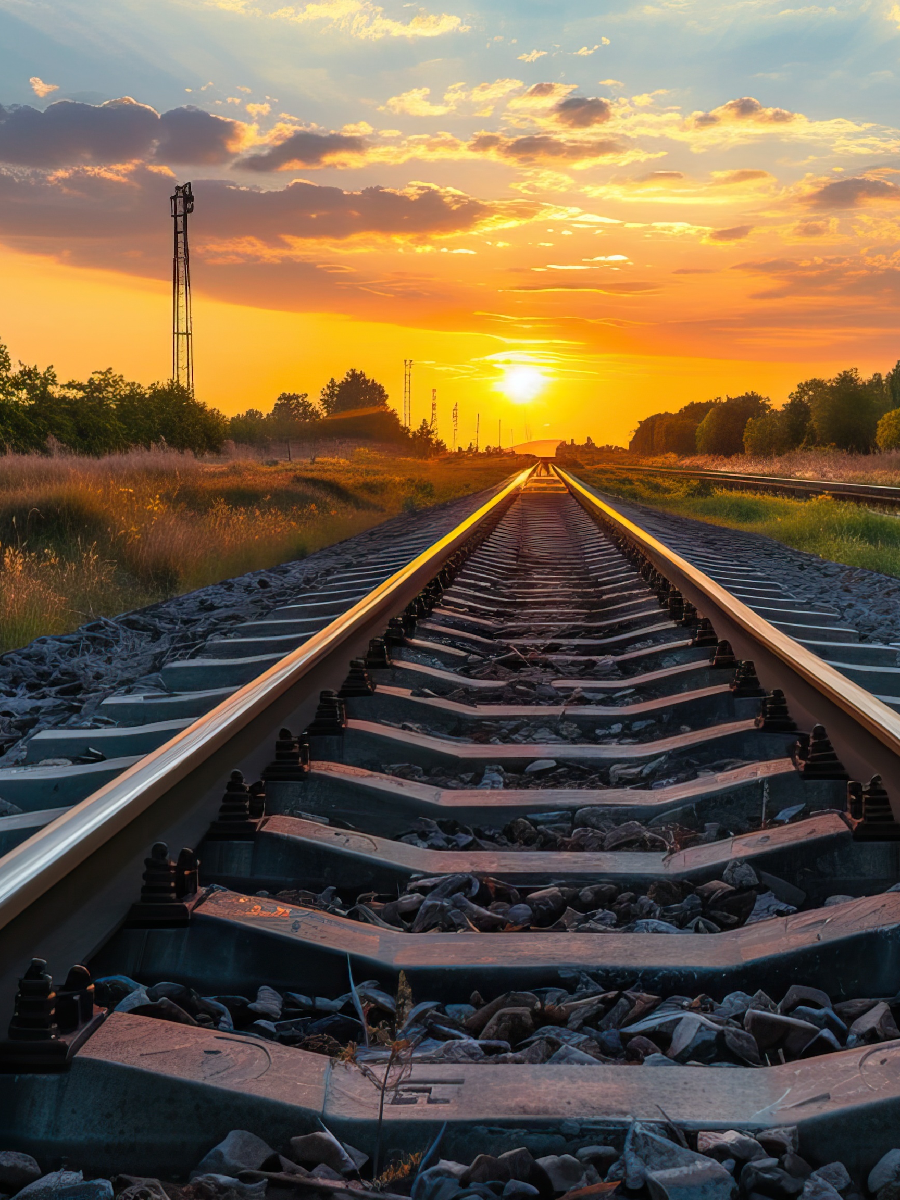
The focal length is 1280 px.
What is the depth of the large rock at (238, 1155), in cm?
181.2
